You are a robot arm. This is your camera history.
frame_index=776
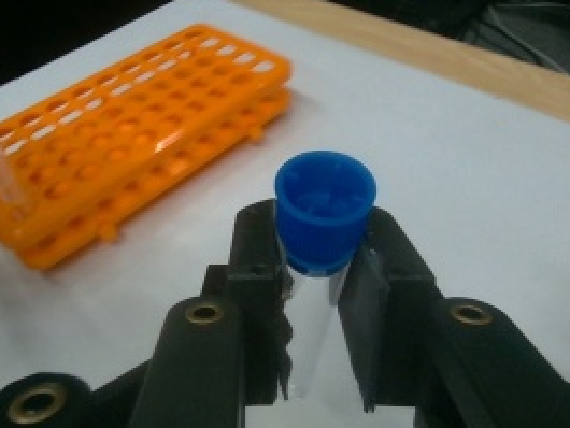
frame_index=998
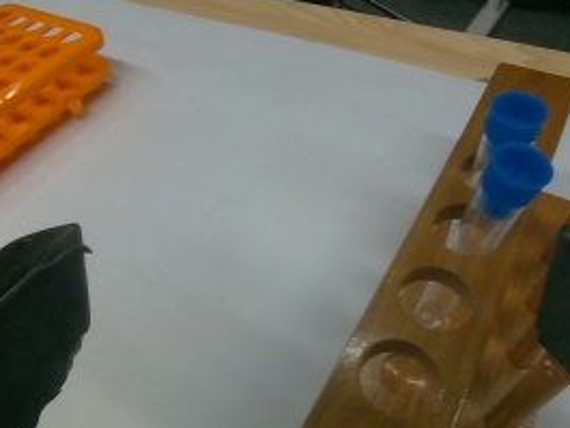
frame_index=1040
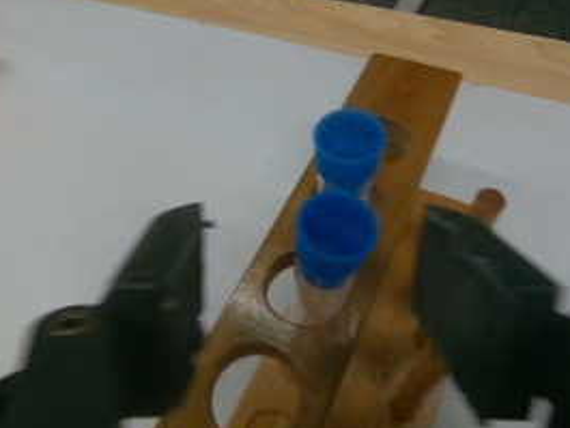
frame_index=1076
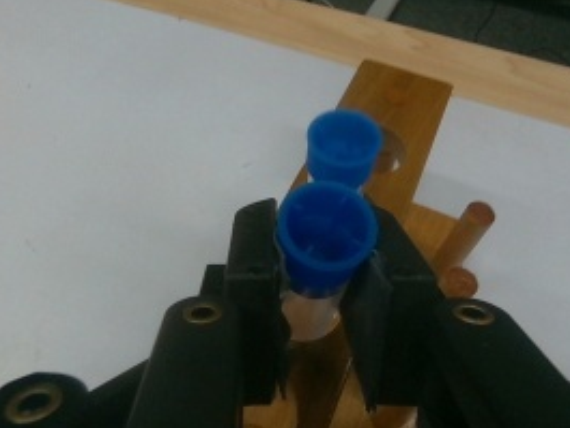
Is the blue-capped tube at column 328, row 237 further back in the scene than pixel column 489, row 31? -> no
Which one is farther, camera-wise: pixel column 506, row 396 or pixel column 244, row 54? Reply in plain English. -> Pixel column 244, row 54 is more distant.
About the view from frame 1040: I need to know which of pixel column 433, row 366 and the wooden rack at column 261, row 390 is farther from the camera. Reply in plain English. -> Probably the wooden rack at column 261, row 390.
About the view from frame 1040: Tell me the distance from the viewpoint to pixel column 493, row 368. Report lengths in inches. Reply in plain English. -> Approximately 2.8 inches.
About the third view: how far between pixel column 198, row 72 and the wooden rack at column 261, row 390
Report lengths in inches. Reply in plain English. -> roughly 8.8 inches
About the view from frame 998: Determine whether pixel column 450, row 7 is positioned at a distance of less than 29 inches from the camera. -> no
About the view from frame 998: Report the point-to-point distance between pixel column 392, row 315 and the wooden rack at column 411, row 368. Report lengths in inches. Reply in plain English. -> They're about 0.6 inches apart.
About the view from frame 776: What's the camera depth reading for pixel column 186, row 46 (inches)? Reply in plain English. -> Approximately 15.7 inches.
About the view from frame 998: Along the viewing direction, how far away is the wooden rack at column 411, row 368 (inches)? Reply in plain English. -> That's 5.3 inches.
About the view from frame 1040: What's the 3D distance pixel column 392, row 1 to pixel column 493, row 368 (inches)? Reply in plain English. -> Around 63.7 inches.
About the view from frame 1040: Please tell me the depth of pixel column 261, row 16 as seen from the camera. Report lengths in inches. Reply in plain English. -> I'd say 15.5 inches.
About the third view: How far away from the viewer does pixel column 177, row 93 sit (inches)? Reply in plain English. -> It's 12.1 inches away.
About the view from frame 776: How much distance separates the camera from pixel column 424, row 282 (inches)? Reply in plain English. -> About 3.0 inches.
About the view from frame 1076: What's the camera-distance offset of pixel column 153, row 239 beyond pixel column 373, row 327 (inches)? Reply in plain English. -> Roughly 5.9 inches farther from the camera.
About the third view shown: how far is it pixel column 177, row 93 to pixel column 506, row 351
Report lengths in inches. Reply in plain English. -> I get 10.9 inches.
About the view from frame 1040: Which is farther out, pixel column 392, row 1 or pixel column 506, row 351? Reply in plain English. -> Pixel column 392, row 1, I'd say.
